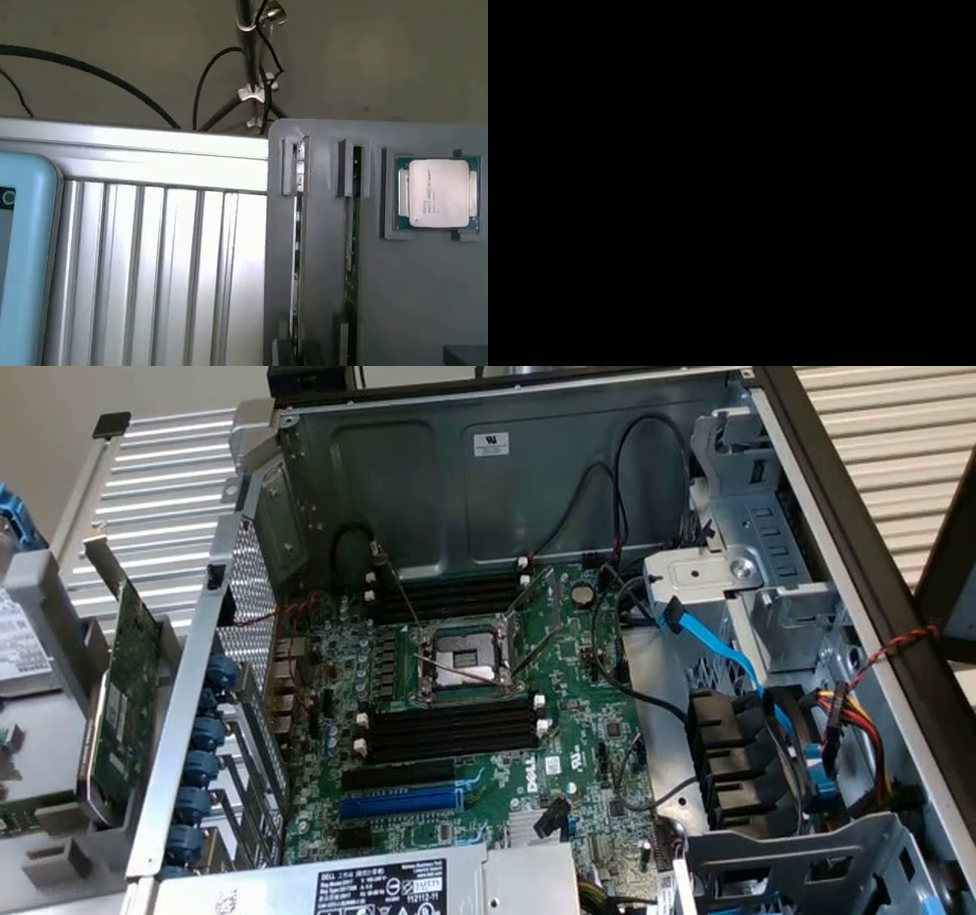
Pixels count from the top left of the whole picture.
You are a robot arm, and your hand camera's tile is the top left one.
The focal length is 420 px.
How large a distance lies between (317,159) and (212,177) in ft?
0.23

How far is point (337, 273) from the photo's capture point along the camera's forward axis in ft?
0.86

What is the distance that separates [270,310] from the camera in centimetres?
26.0

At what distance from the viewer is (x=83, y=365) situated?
0.27 meters

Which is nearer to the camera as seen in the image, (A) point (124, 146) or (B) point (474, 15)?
(A) point (124, 146)

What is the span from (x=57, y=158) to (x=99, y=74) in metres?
0.16

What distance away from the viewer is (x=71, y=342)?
10.85 inches

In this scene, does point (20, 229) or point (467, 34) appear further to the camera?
point (467, 34)

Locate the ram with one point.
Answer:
(297, 244)

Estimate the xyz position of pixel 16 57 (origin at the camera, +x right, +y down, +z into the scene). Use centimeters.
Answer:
(-62.2, -34.2, 117.3)

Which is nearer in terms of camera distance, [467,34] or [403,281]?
[403,281]

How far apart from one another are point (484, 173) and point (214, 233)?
0.17m

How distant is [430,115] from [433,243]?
97.3 cm

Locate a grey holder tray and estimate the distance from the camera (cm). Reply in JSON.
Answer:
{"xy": [434, 296], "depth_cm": 26.0}

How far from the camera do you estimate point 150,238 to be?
27.9 cm

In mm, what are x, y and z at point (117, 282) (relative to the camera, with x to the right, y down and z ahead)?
(-84, 66, 278)

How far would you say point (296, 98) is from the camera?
1.14 meters

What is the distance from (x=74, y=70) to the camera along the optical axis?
3.823 feet

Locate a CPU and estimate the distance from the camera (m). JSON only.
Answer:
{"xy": [436, 193], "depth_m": 0.249}

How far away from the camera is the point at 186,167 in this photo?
0.914 ft
